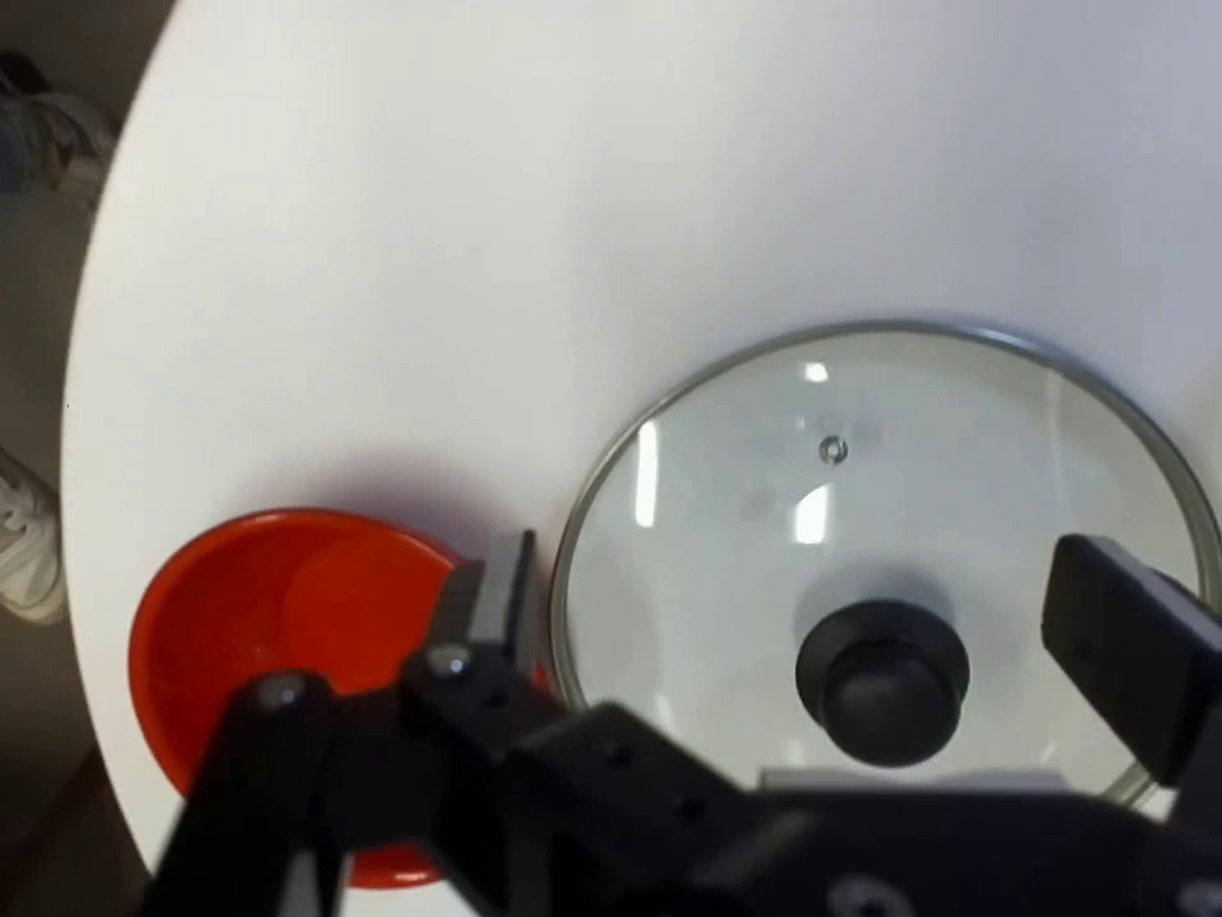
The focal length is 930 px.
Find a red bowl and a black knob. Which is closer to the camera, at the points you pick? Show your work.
Red bowl: pixel (298, 590), depth ≈ 39.0 cm
Black knob: pixel (881, 670), depth ≈ 31.5 cm
Comparison: 31.5 < 39.0
Answer: black knob
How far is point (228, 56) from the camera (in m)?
0.323
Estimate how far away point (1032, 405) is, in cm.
33.1
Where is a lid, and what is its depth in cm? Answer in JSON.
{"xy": [824, 513], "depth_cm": 35.4}
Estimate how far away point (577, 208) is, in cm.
32.6
